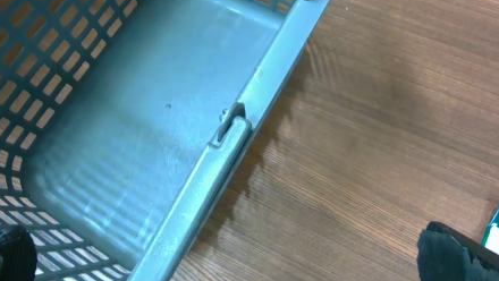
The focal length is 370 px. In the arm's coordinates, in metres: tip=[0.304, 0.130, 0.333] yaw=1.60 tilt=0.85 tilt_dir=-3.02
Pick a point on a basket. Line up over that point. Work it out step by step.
Basket: at (86, 35)
Going straight down, the gripper lands at: (257, 261)
Offset right in the image: about -0.200 m
Offset up in the image: about 0.253 m
Image right, in the arm's axes = (cos(yaw), sin(yaw)) = (cos(1.60), sin(1.60)) = (-0.029, 1.000)
Image up, in the arm's axes = (-sin(yaw), cos(yaw)) = (-1.000, -0.029)
Move = offset right * image right + offset up * image up = -0.200 * (-0.029, 1.000) + 0.253 * (-1.000, -0.029) = (-0.247, -0.207) m
Target = tip + move = (0.304, 0.130) + (-0.247, -0.207) = (0.057, -0.077) m
Distance to move = sqrt((-0.247)^2 + (-0.207)^2) = 0.322 m
Lined up before the move (within 0.02 m)? 0.322 >= 0.02, so no
